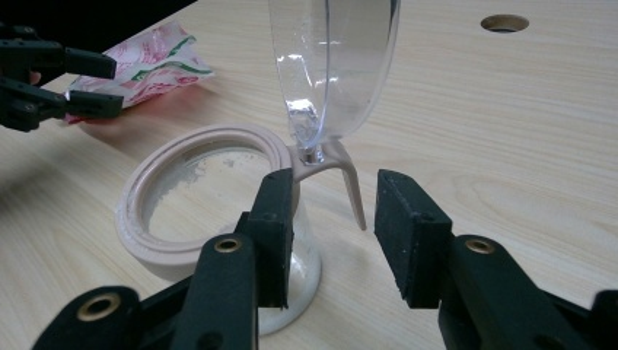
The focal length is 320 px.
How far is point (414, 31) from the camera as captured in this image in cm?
38.8

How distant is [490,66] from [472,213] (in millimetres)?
187

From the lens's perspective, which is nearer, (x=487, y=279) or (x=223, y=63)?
(x=487, y=279)

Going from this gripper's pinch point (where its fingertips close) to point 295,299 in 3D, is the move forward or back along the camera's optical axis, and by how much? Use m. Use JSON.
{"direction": "forward", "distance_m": 0.077}

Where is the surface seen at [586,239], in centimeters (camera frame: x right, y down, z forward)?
(16.4, 3.8, 18.4)

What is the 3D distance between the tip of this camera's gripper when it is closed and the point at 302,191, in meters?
0.132

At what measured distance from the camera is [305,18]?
0.128 m

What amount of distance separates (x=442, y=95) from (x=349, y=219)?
0.162 metres

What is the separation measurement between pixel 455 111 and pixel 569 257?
14.4cm

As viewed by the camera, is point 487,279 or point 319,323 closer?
point 487,279

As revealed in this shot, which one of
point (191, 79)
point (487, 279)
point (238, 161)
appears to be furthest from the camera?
point (191, 79)

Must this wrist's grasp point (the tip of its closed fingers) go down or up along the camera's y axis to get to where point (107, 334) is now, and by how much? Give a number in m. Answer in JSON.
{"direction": "down", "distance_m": 0.017}

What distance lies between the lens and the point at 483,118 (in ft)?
0.872

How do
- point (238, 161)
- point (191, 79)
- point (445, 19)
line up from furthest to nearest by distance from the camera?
1. point (445, 19)
2. point (191, 79)
3. point (238, 161)

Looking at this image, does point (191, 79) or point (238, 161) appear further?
point (191, 79)

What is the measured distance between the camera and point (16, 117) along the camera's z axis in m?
0.237

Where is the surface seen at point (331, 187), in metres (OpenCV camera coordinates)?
(0.018, 0.009, 0.243)

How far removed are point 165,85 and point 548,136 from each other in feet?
1.173

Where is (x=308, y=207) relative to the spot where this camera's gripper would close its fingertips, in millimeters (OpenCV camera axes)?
(-9, 15, 121)

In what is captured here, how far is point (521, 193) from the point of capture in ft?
0.696

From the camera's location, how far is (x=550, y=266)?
17.8 centimetres

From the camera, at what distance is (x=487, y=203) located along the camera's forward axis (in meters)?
0.211

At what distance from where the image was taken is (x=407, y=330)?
168 mm

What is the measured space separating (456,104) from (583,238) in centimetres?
14.4

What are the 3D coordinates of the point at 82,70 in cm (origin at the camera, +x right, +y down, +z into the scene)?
(-21.3, -9.9, 29.7)

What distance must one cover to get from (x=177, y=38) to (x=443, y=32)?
30.4 centimetres

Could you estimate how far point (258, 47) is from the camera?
42.9 centimetres
